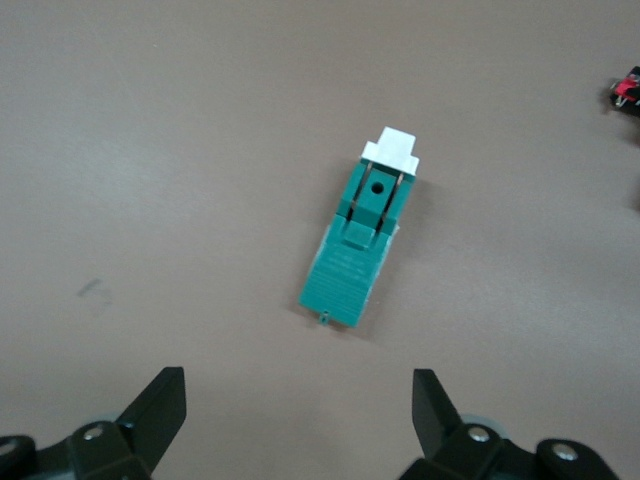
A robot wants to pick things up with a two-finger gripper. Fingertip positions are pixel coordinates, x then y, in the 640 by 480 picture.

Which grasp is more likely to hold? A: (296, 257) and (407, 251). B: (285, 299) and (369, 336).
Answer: A

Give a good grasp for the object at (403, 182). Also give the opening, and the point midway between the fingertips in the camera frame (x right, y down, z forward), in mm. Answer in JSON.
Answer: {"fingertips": [[317, 218], [402, 250]], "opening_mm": 66, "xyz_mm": [27, -7, 283]}

